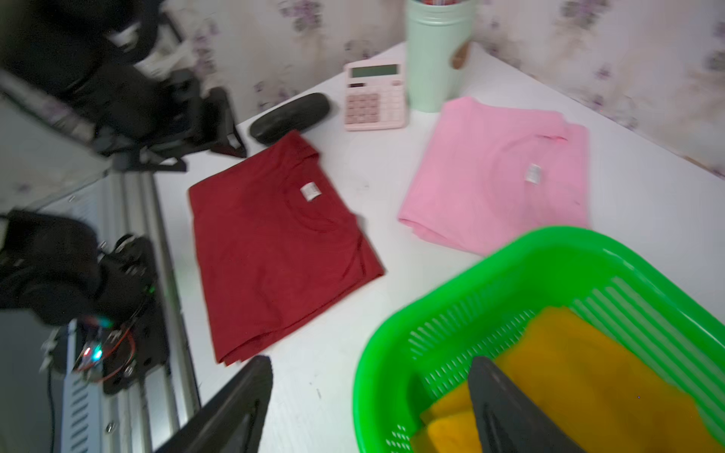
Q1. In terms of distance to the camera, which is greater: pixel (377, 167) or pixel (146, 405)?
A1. Pixel (377, 167).

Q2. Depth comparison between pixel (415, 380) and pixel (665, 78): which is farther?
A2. Pixel (665, 78).

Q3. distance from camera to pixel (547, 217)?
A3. ~33.7 cm.

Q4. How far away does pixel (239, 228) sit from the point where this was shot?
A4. ~37.8 cm.

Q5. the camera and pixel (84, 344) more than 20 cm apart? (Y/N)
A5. Y.

